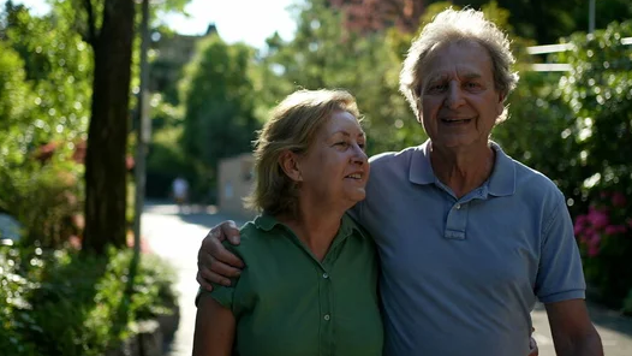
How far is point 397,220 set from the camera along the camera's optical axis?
10.7ft

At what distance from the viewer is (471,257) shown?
123 inches

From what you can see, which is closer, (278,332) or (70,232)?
(278,332)

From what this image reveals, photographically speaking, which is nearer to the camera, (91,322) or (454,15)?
(454,15)

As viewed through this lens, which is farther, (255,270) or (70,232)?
(70,232)

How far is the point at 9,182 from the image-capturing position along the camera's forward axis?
48.8 ft

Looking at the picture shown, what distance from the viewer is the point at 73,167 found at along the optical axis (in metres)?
16.7

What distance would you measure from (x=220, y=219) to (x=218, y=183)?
38.1 feet

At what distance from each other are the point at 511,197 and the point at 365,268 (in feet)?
1.64

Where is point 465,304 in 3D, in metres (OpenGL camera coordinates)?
(0.45, -0.38, -3.11)

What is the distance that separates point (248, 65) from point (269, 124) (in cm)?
5974

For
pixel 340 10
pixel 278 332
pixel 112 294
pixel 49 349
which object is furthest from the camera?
pixel 340 10

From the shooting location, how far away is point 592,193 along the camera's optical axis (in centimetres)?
1190

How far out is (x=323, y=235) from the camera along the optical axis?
10.3 feet

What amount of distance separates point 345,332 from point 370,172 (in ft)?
2.01

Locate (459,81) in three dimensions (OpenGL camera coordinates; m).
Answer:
(0.45, 0.30, -3.25)

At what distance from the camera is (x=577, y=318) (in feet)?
10.2

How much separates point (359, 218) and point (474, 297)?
0.47 metres

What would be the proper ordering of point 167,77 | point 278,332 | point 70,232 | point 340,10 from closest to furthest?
point 278,332, point 70,232, point 340,10, point 167,77

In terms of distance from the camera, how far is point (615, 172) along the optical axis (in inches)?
425

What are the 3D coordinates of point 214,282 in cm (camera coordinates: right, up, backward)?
(-29, -30, -296)

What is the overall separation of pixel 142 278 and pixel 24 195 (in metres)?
5.82

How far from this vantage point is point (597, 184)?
11055 millimetres
